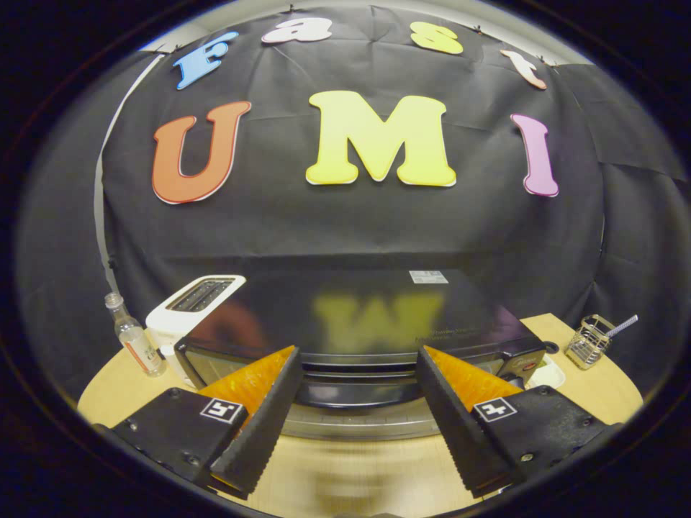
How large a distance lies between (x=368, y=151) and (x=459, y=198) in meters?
0.25

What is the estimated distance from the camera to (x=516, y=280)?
528mm

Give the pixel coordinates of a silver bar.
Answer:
[354,426]

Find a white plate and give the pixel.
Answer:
(546, 374)

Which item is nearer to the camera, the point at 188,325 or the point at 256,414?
the point at 256,414

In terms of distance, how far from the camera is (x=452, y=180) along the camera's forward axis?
0.48 metres

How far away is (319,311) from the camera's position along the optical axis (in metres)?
0.22

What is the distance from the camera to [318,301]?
24.1 centimetres

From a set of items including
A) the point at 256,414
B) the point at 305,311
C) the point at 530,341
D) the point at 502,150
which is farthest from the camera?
the point at 502,150

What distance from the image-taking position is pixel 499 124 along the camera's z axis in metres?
0.43

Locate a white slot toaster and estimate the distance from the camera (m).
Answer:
(195, 306), 0.284 m

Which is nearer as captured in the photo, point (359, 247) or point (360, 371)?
point (360, 371)

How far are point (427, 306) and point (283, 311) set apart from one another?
0.14 meters

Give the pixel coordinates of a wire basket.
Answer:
[589, 344]

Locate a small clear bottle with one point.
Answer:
[135, 338]

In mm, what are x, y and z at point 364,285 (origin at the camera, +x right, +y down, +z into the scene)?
(23, 37, 281)

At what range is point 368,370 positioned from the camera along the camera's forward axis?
0.14m

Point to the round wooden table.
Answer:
(354, 475)

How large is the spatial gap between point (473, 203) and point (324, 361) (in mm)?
530

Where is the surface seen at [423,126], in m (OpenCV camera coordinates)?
(0.186, -0.380, 0.459)

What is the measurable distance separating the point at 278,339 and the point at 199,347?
0.07 meters

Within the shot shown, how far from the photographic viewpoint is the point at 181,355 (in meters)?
0.15

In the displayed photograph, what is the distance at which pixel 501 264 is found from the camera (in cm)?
51.9
